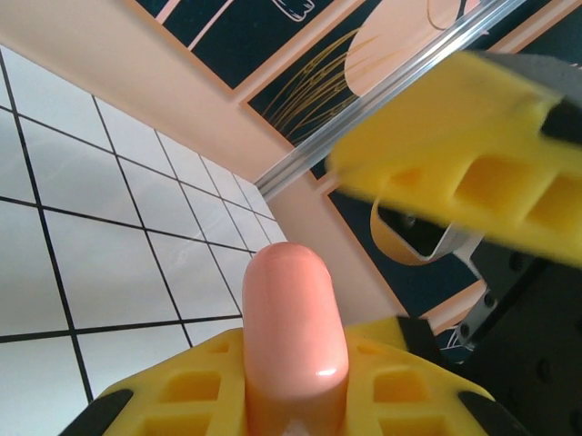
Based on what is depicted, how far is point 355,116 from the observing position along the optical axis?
2.517ft

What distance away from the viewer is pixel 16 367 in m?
0.184

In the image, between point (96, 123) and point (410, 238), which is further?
point (96, 123)

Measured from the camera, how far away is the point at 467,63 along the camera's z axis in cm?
7.3

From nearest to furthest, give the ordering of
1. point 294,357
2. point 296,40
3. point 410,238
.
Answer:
point 294,357, point 410,238, point 296,40

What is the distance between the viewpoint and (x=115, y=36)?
0.415 metres

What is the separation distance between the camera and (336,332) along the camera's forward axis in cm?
7.1

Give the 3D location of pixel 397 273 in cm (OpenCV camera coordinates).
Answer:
(21.1, 10.4, 69.7)

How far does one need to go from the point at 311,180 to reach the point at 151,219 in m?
0.489

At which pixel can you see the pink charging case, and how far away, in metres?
[293,317], 0.069 metres

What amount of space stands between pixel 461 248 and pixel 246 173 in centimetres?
64.5

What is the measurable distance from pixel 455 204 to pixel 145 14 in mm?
463

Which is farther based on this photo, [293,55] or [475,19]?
[475,19]

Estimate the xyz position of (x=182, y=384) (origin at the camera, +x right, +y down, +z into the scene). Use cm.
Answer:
(-2.1, 3.2, 7.0)

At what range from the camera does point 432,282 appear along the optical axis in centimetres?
67.1

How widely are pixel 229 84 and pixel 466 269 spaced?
52.4cm

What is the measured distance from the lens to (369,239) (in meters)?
0.733

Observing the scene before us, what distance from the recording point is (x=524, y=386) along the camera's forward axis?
112 mm
